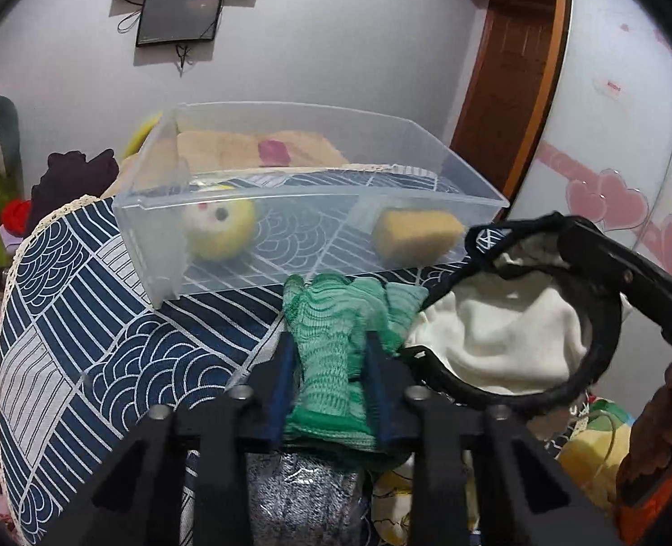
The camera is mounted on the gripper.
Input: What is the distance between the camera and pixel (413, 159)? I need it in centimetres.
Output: 28.2 cm.
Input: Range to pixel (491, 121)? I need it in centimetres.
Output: 161.6 cm.
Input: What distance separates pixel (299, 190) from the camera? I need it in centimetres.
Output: 12.0 cm.
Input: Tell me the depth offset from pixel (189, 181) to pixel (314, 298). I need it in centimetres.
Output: -9.5 cm.
